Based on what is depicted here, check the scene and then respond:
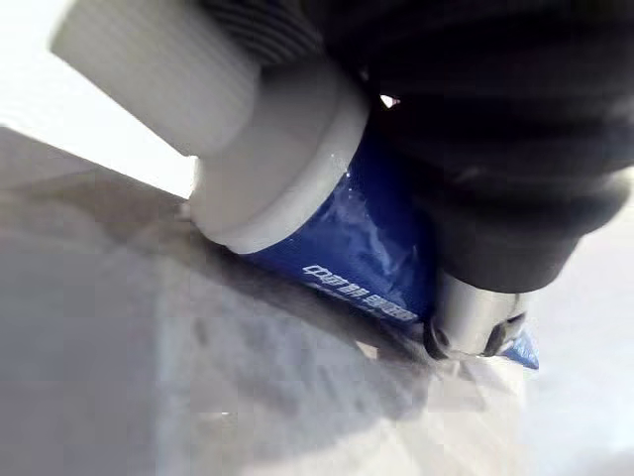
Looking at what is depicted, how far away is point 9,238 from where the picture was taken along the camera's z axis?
0.060m

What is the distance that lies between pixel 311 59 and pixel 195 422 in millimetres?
86

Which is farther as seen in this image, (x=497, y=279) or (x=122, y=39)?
(x=497, y=279)

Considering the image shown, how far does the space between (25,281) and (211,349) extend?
0.041 m

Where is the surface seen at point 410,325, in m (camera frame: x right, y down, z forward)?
(0.028, 0.026, 0.100)

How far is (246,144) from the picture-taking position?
6.3cm

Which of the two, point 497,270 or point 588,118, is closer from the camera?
point 588,118

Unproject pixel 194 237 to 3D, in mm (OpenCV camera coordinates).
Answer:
(-36, -3, 81)

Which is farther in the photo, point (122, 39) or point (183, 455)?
point (183, 455)

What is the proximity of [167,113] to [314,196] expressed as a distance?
31mm

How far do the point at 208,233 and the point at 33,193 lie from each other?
38 mm

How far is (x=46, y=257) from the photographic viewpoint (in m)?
0.062

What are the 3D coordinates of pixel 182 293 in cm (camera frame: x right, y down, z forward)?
(-3.8, 1.2, 7.8)

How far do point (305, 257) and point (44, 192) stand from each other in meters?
0.058

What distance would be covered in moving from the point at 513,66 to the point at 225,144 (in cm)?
5.3

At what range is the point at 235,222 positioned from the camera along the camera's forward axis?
0.063 metres

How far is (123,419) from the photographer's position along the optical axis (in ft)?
0.207

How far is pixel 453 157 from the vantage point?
2.31 inches

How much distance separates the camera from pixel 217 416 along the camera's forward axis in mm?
76

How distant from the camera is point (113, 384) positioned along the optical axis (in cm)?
6.4

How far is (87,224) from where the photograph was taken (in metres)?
0.065
